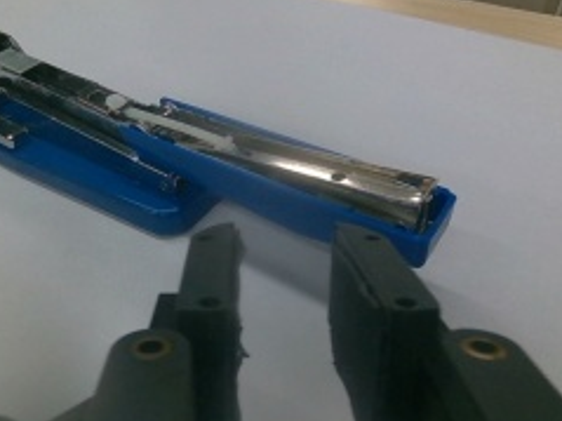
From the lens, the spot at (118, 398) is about 0.059 m away.
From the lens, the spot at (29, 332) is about 0.152 m away.
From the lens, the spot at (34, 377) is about 0.141 m away.
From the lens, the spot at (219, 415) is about 0.075 m away.
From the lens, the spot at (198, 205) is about 0.186 m away.
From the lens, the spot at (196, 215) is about 0.187 m away.
